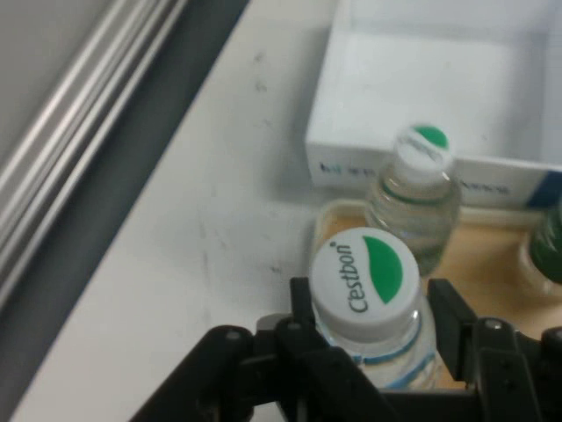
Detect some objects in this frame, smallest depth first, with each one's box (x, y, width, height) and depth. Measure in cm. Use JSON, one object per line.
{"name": "wooden tray", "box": [313, 200, 249, 188], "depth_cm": 43.6}
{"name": "white cardboard box", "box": [306, 0, 256, 207], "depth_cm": 50.8}

